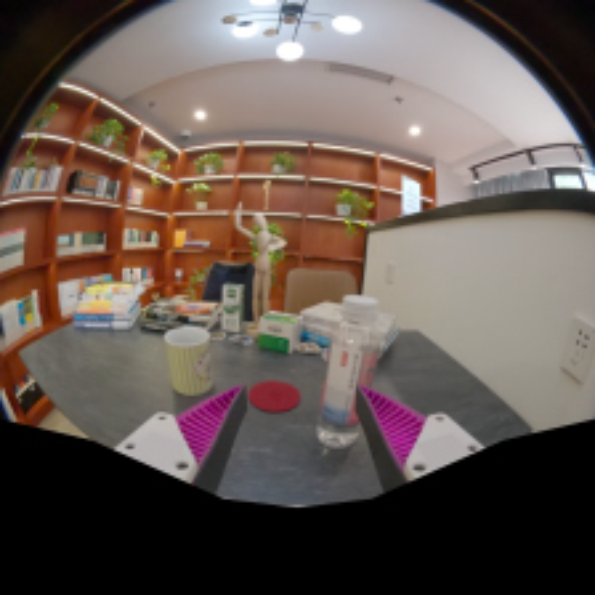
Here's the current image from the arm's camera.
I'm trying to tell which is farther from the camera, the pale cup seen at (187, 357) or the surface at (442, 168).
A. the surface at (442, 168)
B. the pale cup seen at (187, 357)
A
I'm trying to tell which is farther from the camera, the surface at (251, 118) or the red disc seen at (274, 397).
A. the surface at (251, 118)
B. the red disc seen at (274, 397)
A
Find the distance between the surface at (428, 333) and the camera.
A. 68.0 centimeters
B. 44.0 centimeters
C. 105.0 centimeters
A
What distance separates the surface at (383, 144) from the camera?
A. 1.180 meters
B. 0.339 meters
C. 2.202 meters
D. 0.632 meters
C
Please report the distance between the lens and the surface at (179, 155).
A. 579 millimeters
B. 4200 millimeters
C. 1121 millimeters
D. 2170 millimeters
D
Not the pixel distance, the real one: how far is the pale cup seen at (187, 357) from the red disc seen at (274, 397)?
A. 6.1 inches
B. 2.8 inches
A
